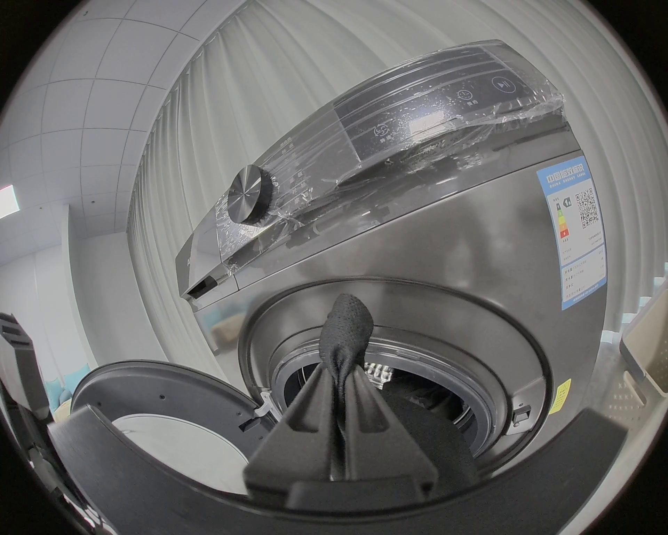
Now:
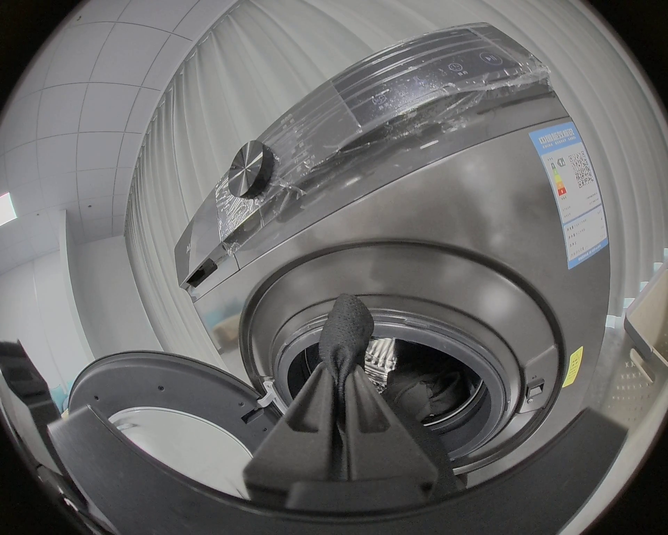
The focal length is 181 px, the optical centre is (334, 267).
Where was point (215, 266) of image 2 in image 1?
[215, 283]
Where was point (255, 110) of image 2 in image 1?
[260, 116]
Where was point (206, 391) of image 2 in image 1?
[205, 401]
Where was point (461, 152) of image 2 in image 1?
[464, 192]
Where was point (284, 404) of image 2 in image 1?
[280, 413]
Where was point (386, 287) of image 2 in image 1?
[380, 319]
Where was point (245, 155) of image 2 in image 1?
[243, 180]
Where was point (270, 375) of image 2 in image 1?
[267, 387]
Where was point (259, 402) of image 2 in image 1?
[256, 412]
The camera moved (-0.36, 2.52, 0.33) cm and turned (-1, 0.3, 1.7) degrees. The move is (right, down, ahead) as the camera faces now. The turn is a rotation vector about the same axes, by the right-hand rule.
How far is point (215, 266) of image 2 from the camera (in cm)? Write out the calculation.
Match in image 1: (215, 283)
Lens distortion: too large to triangulate
Depth ≈ 22.6 cm
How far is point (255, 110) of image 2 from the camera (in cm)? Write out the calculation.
Match in image 1: (260, 116)
Lens distortion: too large to triangulate
Depth ≈ 59.1 cm
